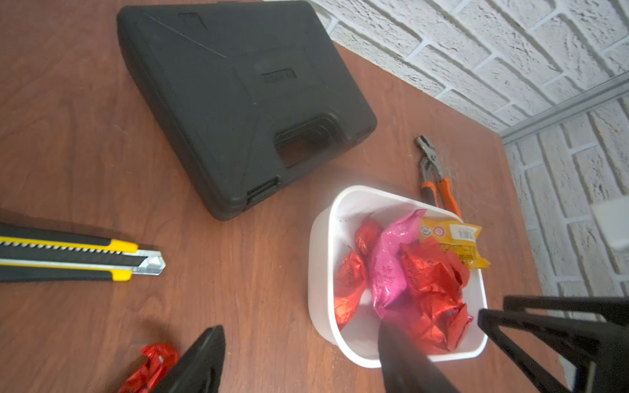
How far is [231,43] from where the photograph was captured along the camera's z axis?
0.239 meters

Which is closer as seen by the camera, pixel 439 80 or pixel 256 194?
pixel 256 194

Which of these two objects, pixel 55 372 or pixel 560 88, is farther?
pixel 560 88

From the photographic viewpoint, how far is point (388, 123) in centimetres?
44.4

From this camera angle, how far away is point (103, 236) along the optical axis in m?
0.197

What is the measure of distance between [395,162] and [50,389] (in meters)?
0.455

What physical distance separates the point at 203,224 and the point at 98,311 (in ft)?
0.327

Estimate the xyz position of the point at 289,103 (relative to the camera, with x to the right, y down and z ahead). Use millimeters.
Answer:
(-27, -93, 255)

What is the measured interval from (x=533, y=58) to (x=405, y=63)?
25.6cm

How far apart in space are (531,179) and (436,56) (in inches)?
16.16

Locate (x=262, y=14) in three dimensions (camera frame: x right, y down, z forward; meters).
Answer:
(-0.060, -0.195, 0.271)

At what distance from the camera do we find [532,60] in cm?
51.5

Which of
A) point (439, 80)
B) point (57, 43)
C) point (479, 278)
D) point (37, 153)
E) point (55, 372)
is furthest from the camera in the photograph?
point (439, 80)

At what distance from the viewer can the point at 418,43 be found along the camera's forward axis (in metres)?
0.482

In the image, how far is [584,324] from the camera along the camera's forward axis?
181mm

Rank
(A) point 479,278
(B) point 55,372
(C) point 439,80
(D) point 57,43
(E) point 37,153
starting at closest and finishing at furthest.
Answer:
(B) point 55,372
(E) point 37,153
(D) point 57,43
(A) point 479,278
(C) point 439,80

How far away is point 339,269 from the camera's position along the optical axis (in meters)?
0.292

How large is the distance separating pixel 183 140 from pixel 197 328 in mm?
157

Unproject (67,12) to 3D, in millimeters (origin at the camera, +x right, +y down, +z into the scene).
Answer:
(-250, -175, 232)

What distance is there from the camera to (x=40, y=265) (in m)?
0.166

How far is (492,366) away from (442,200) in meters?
0.257

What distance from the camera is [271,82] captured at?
251 mm

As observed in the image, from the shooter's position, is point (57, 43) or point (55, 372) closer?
point (55, 372)
